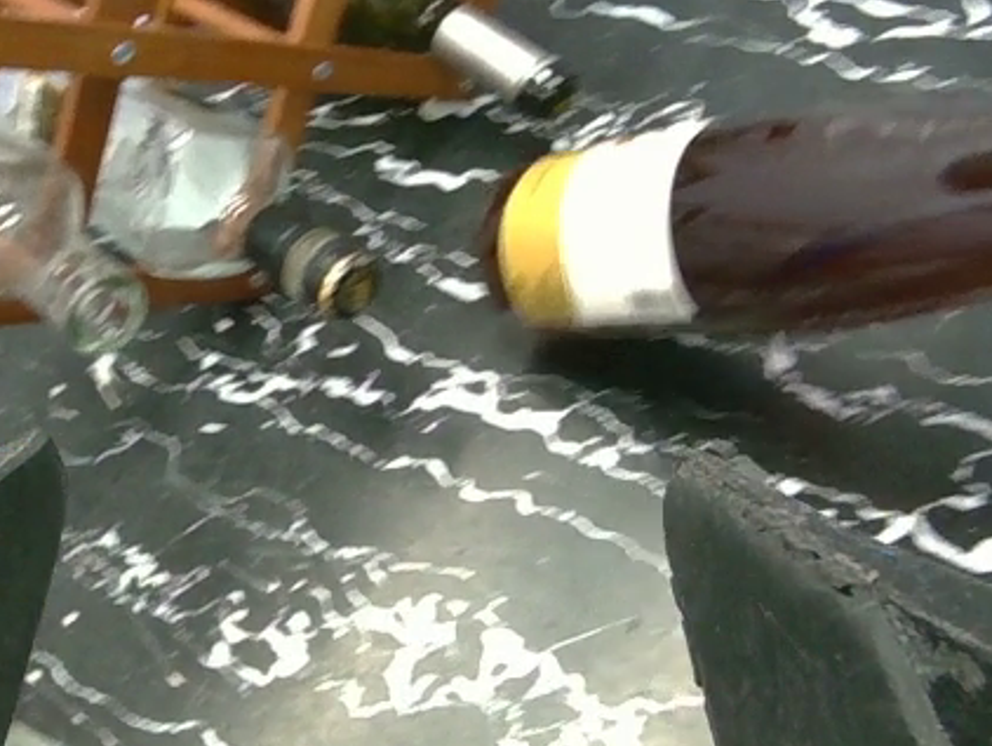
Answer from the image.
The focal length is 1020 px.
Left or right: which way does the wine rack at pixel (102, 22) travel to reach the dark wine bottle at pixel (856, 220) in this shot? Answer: Right
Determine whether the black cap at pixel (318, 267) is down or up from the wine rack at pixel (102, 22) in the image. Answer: Down
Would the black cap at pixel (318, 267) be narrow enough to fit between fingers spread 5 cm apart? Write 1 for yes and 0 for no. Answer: 1
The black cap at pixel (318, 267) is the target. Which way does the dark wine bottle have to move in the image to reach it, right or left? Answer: Left
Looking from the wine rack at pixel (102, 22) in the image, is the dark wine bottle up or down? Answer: Down
